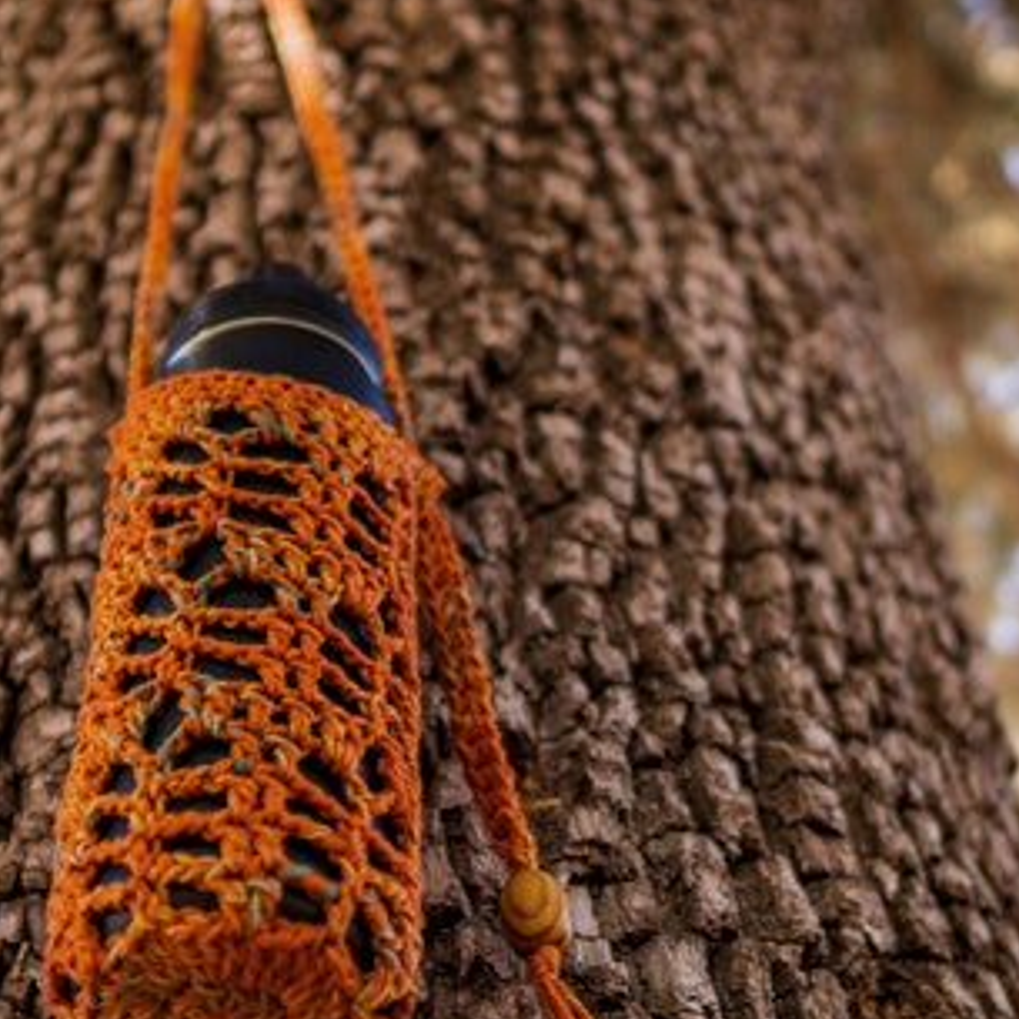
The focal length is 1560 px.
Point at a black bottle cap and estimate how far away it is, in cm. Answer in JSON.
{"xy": [278, 335], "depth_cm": 40.0}
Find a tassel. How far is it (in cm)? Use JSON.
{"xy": [529, 900], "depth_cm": 36.1}
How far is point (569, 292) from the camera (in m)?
0.545
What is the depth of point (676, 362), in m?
0.544
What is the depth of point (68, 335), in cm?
53.3
